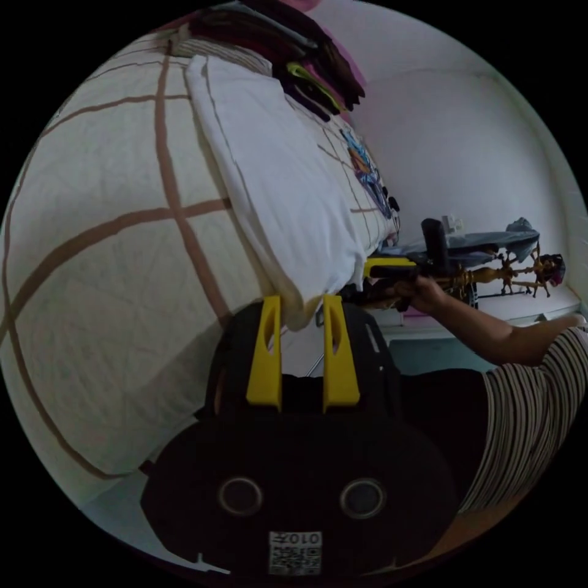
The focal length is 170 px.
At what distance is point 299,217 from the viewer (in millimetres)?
237

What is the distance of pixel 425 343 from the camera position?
4.606 ft

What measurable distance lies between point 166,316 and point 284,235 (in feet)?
0.527

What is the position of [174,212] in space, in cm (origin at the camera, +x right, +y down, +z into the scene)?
(-12.0, -8.6, 13.0)

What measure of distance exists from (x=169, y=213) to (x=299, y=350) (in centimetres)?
151.0

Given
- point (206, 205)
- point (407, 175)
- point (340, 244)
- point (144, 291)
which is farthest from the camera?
point (407, 175)

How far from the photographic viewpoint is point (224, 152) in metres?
0.160

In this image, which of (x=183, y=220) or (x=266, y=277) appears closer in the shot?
(x=183, y=220)

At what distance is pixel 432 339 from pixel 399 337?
0.350m

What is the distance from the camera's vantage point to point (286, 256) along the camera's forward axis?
0.205 m

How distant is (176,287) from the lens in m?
0.131

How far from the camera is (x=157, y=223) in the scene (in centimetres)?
11.7

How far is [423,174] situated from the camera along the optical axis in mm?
1301

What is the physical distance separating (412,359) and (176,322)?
176.6 cm

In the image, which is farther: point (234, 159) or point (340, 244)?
point (340, 244)

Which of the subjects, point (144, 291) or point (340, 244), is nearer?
point (144, 291)

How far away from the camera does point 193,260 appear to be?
0.144 meters

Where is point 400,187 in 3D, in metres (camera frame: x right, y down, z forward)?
(1.193, -1.304, 1.524)

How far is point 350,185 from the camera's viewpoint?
58.4 centimetres

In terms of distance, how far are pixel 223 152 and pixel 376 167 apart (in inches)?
85.96

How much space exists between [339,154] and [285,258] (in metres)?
0.724

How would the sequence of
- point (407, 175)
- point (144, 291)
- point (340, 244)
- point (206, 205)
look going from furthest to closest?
1. point (407, 175)
2. point (340, 244)
3. point (206, 205)
4. point (144, 291)

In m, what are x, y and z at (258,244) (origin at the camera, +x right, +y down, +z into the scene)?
(-0.044, -0.064, 0.189)
